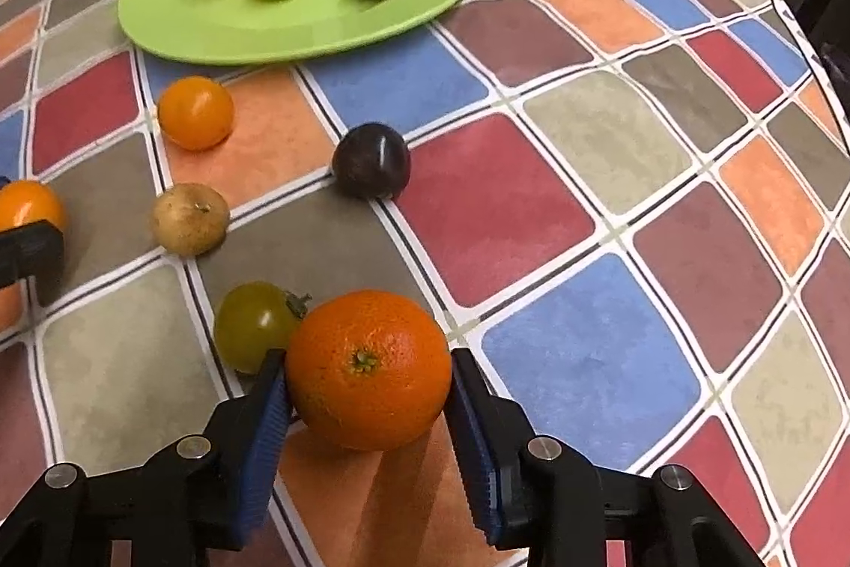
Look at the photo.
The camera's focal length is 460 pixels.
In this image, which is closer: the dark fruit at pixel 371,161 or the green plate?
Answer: dark fruit
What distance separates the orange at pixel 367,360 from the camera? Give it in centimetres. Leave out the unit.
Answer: 9.9
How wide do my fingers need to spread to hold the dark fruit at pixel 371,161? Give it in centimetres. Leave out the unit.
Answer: 2.8
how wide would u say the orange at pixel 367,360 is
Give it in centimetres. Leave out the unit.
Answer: 3.9
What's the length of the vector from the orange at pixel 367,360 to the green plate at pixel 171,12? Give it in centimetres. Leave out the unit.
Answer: 23.2
